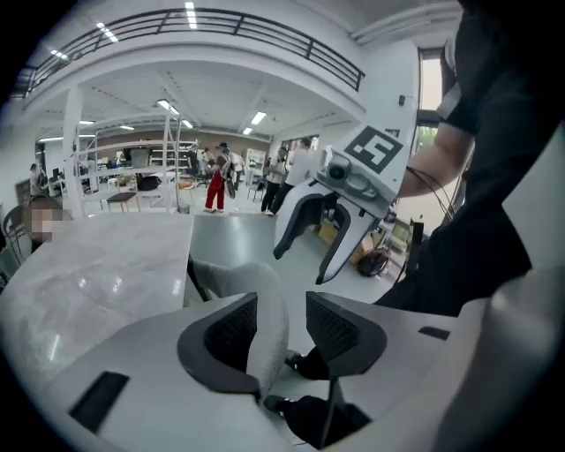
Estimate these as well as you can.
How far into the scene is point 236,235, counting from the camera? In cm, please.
~190.9 cm
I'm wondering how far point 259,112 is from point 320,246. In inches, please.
~134.1 in
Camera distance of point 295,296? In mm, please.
~1190 mm
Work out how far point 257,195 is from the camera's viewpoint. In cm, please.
~440.4 cm
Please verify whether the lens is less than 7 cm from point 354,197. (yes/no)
no
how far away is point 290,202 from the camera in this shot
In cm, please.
~15.9 cm
